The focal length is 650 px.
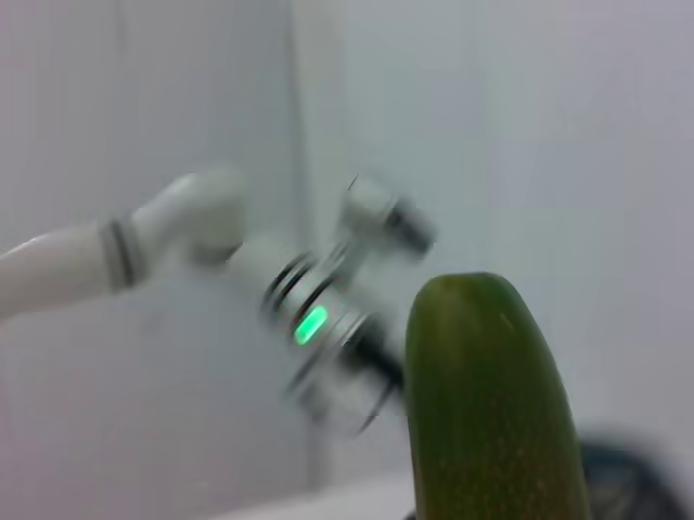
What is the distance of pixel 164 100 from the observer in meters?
1.533

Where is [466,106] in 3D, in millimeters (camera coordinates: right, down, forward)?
(139, -193, 816)

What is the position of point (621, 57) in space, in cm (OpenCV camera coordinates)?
(23.1, -17.7, 57.2)

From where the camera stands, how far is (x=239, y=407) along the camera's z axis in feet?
5.081

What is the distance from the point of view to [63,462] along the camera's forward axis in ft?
4.685

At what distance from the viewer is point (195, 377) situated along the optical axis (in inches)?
60.14

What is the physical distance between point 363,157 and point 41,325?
82.7 centimetres

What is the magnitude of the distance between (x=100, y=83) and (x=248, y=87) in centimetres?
33.2

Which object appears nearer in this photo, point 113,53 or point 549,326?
point 549,326

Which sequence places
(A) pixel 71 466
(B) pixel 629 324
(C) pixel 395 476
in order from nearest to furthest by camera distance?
1. (B) pixel 629 324
2. (C) pixel 395 476
3. (A) pixel 71 466

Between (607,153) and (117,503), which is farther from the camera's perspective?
(117,503)

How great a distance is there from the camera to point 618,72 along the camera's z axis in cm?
57.7

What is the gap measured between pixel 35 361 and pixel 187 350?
1.038ft

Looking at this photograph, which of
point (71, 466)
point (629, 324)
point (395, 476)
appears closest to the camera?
point (629, 324)

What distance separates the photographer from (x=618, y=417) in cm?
61.5

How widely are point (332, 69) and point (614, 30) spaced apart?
29.01 inches

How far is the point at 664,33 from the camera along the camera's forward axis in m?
0.527

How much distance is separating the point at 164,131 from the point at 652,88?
121.4 centimetres

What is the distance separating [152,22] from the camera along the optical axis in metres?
1.526

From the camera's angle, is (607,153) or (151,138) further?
(151,138)

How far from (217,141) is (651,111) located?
1172mm

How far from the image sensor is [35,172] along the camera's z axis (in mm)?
1463

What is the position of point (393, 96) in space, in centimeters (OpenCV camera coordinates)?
(5.9, -25.4, 100.8)
